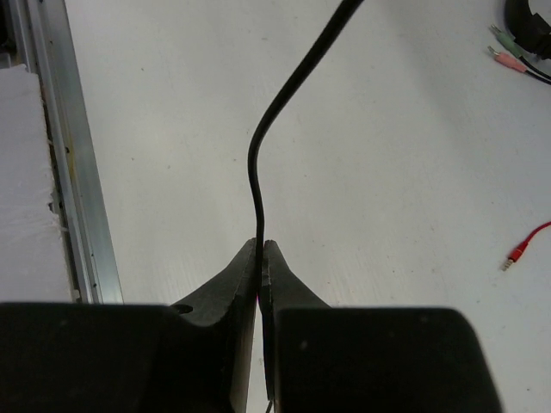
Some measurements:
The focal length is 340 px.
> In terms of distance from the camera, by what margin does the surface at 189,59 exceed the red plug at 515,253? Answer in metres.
0.049
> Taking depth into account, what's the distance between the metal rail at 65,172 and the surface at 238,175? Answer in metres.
0.176
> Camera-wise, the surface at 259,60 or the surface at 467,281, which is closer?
surface at 467,281
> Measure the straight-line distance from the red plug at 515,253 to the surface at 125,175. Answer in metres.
0.383
